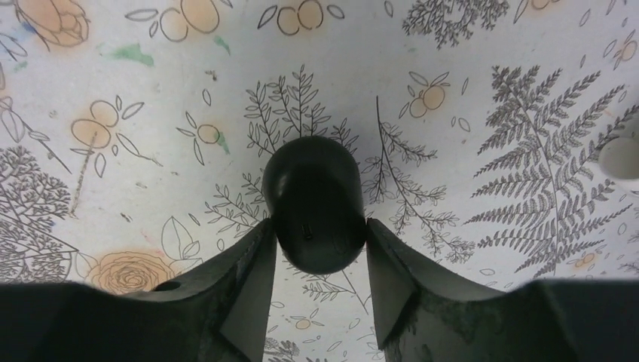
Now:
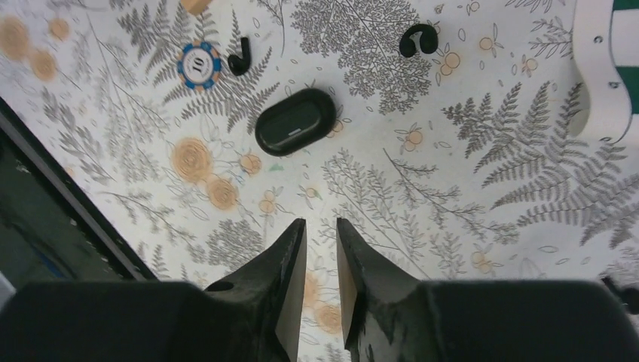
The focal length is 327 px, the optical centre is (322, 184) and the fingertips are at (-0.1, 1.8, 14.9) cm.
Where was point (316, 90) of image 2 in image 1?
out of view
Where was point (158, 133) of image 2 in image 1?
out of view
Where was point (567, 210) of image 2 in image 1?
[527, 239]
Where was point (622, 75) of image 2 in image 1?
out of view
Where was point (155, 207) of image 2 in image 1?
out of view
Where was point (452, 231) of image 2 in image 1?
[408, 239]
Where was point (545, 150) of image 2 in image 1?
[557, 172]
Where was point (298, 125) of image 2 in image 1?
out of view
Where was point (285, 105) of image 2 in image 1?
out of view
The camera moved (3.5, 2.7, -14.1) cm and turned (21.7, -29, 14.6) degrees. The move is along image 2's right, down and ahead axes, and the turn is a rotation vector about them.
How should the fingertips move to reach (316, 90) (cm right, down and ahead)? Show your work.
Same point in image 1: out of view, so can't triangulate
Depth by eye ~ 24.3 cm
Right of the camera = (x - centre x) * depth / focal length = (316 - 322) * 24.3 / 327 = -0.4 cm
Down from the camera = (y - centre y) * depth / focal length = (90 - 184) * 24.3 / 327 = -7.0 cm
From the fingertips = (right, down, depth) - fingertips = (-0.4, -7.0, 24.3) - (-0.1, 1.8, 14.9) = (-0.3, -8.8, 9.4) cm
Would the fingertips close on that exact spot? no
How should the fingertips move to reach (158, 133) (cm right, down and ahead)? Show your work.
Same point in image 1: out of view, so can't triangulate
Depth by eye ~ 29.3 cm
Right of the camera ~ -14.8 cm
Down from the camera ~ -4.7 cm
From the fingertips = (right, down, depth) - fingertips = (-14.8, -4.7, 29.3) - (-0.1, 1.8, 14.9) = (-14.7, -6.5, 14.4) cm
Would the fingertips close on that exact spot? no
